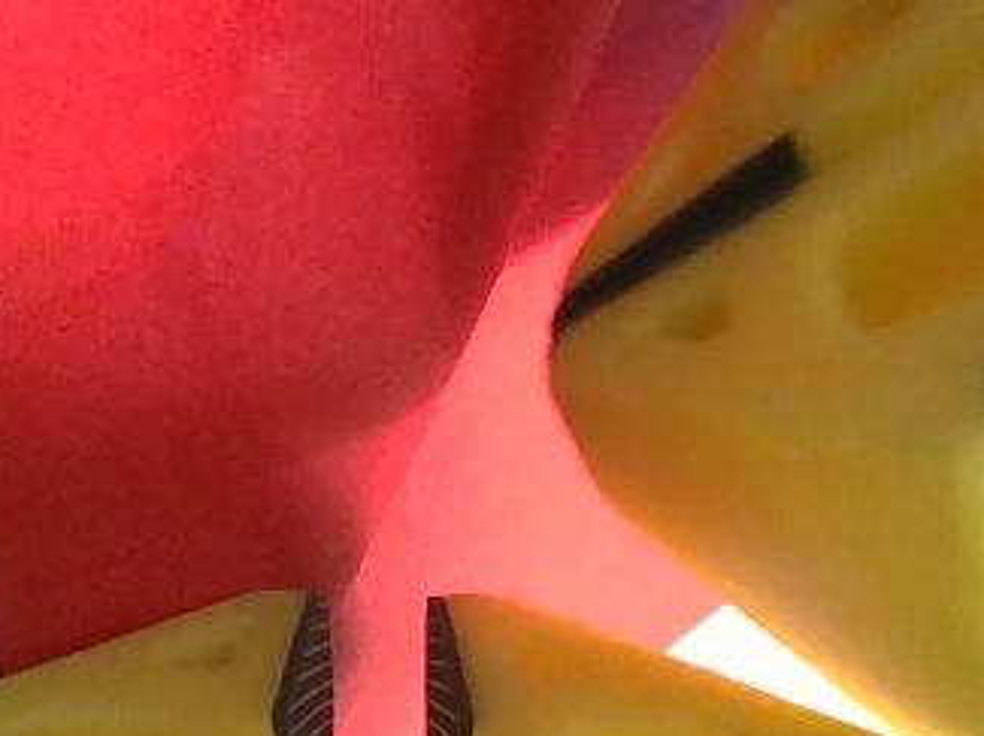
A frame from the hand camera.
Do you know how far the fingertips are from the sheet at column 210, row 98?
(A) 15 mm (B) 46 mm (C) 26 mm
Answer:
B
